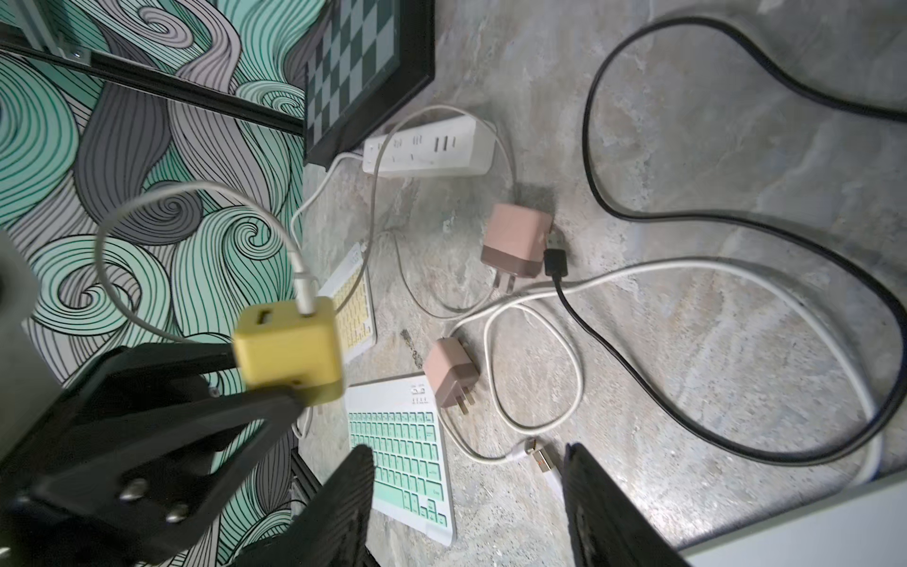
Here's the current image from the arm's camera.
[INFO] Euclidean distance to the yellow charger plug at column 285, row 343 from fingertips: 10.3 centimetres
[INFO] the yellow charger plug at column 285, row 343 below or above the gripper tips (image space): above
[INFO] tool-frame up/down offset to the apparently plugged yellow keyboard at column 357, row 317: down by 16.8 centimetres
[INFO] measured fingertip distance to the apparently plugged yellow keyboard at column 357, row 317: 40.6 centimetres
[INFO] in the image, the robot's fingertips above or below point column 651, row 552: above
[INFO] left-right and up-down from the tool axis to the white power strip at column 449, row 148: left by 1.4 centimetres and up by 6.0 centimetres
